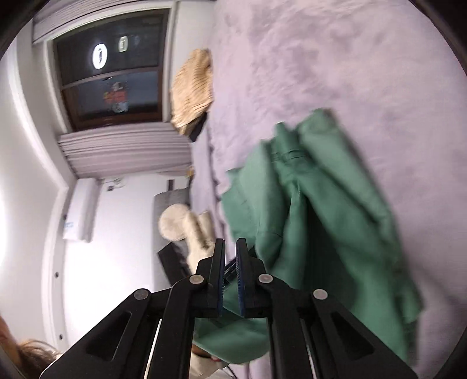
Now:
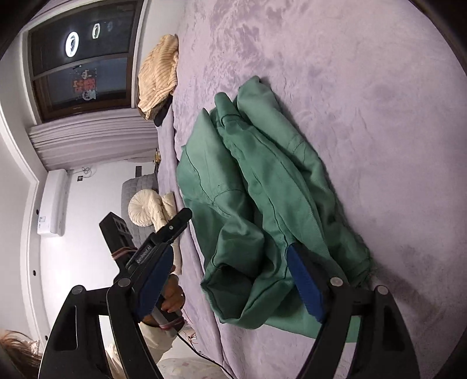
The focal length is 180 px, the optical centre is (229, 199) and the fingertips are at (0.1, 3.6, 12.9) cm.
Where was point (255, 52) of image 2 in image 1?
[314, 76]
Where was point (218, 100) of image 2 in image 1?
[280, 131]
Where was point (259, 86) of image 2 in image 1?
[327, 121]
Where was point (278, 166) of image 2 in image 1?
[352, 218]
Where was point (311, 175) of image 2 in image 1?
[381, 228]
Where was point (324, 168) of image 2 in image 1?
[395, 221]
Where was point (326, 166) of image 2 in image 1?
[398, 219]
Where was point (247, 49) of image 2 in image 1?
[302, 72]
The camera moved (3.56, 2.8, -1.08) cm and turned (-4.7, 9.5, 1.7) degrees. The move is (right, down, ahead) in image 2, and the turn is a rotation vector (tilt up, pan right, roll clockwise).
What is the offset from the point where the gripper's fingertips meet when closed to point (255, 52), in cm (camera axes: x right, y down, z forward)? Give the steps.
Same point in image 1: (314, 76)
Lens distortion: too large to triangulate
Depth ≈ 16.5 cm
Right of the camera ≈ 3.2 cm
Down from the camera ≈ -18.2 cm
Offset = (right, down, depth) - fingertips = (3.2, -18.2, 16.5) - (0.1, 3.6, 12.9) = (3.1, -21.8, 3.6) cm
Between the fingers? no
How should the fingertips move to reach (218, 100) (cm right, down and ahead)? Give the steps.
Same point in image 1: (280, 131)
Lens distortion: too large to triangulate
Depth ≈ 18.8 cm
Right of the camera ≈ -1.3 cm
Down from the camera ≈ -11.6 cm
Offset = (right, down, depth) - fingertips = (-1.3, -11.6, 18.8) - (0.1, 3.6, 12.9) = (-1.4, -15.2, 5.9) cm
Between the fingers? no
